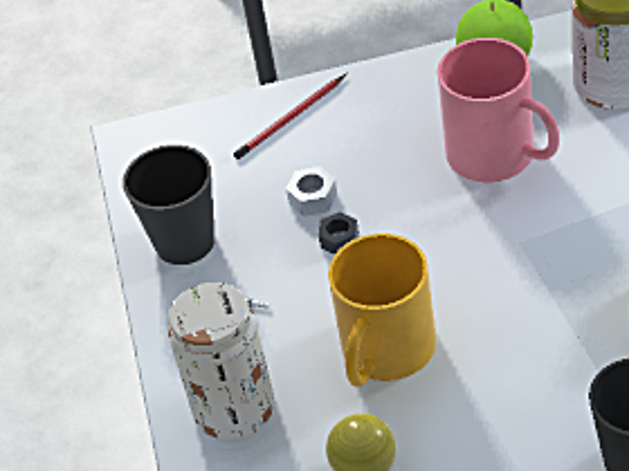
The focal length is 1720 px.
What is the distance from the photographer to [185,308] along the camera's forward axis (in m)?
1.31

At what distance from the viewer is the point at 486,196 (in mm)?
1516

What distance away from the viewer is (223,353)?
1294 mm

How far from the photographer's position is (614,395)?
1290 millimetres

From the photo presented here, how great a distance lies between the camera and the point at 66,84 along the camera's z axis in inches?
108.15

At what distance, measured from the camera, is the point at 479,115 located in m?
1.47

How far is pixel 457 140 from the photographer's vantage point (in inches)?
59.18

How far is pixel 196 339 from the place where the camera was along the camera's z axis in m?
1.28
